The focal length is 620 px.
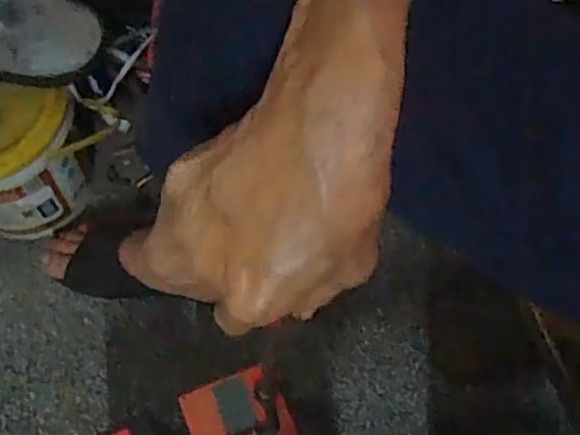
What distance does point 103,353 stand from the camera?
2.060 ft

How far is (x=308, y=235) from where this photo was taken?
232 millimetres

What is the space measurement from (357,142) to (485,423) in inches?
18.95

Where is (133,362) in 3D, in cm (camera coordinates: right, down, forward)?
(-16.2, 15.0, 62.0)

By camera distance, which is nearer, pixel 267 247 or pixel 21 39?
pixel 267 247

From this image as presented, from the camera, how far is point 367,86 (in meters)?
0.218

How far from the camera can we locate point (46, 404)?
60.2cm

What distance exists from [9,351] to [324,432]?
0.341 m

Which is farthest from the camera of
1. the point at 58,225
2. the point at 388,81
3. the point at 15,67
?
the point at 58,225

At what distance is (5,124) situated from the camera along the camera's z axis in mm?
556

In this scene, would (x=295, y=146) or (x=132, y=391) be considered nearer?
(x=295, y=146)

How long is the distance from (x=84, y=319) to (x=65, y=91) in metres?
0.240

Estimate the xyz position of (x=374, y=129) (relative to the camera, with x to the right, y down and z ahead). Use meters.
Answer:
(0.029, -0.030, 0.222)

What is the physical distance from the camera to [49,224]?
667 mm

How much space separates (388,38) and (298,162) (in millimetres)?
51

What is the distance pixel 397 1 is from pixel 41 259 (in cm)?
54.0

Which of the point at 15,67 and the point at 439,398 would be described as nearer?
the point at 15,67

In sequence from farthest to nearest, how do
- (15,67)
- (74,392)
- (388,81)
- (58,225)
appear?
(58,225) → (74,392) → (15,67) → (388,81)

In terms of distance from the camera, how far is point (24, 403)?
0.603 meters

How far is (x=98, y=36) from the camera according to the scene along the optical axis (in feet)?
1.815

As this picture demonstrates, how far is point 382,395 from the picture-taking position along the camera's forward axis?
620 mm

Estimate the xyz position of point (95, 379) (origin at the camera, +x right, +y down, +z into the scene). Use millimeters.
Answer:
(-201, 167, 614)

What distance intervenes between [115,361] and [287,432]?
0.840 feet
